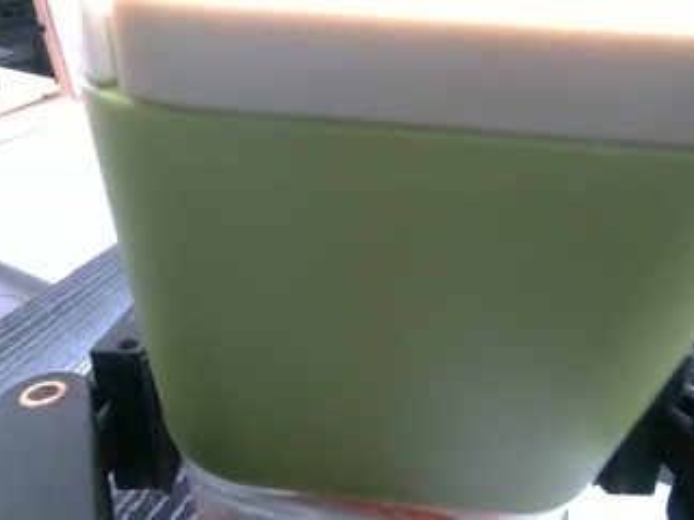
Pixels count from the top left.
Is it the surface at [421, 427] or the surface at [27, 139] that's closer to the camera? The surface at [421, 427] sits closer.
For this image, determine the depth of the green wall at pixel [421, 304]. The green wall at pixel [421, 304] sits about 53 millimetres away.
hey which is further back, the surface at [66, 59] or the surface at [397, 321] Looks like the surface at [66, 59].
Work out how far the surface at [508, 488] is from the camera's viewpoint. About 70 millimetres from the camera.
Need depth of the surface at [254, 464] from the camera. I'd estimate 70 millimetres.
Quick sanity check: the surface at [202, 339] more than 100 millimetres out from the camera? no
